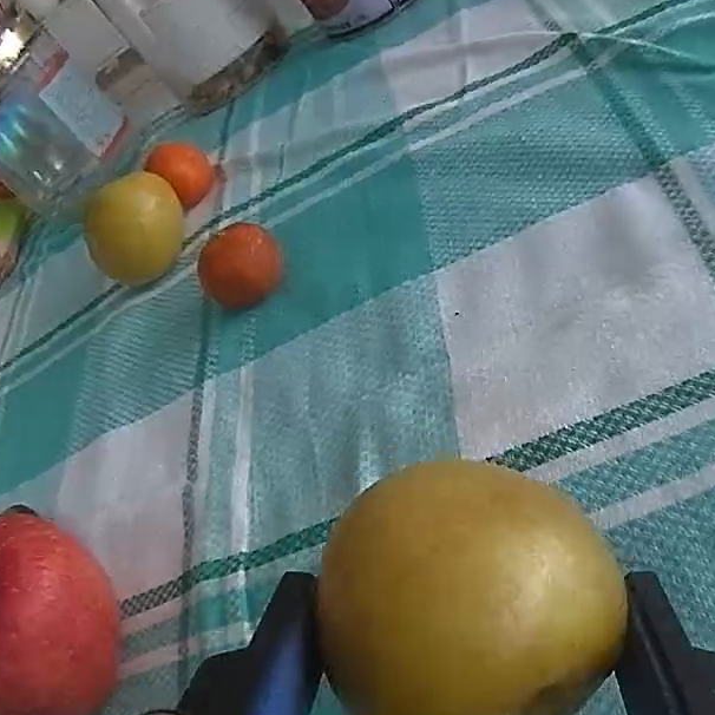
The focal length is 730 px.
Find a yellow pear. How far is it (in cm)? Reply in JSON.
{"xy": [473, 615], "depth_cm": 9.4}
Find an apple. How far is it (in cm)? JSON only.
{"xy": [25, 623], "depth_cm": 16.6}
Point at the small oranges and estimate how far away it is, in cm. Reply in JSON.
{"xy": [240, 263], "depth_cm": 25.1}
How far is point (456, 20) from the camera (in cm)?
32.0
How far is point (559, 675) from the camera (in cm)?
9.6
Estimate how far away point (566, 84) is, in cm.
25.3
